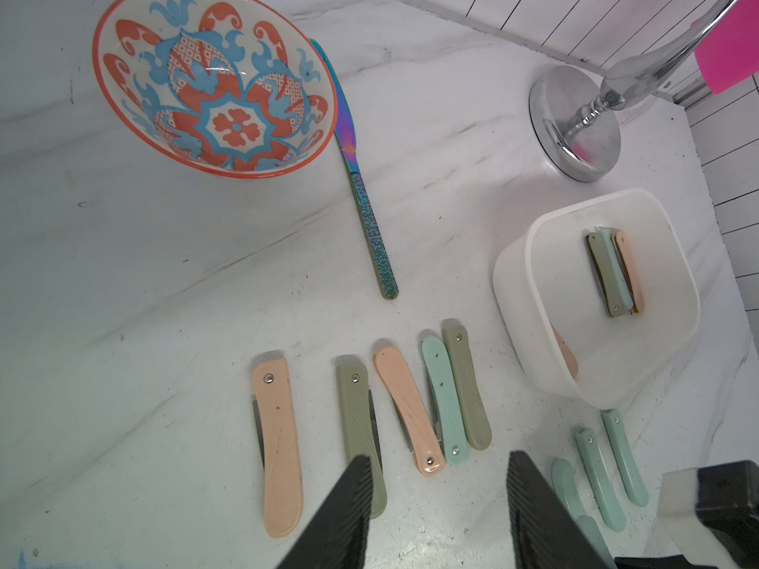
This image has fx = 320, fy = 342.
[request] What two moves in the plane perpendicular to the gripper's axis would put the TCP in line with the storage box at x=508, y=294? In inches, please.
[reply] 2.9 in right, 2.0 in down.
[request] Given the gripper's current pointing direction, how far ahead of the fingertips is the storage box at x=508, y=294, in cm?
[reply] 19.3 cm.
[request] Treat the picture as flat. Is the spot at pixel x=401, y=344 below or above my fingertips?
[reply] Above.
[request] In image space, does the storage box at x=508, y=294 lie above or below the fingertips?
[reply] Above.
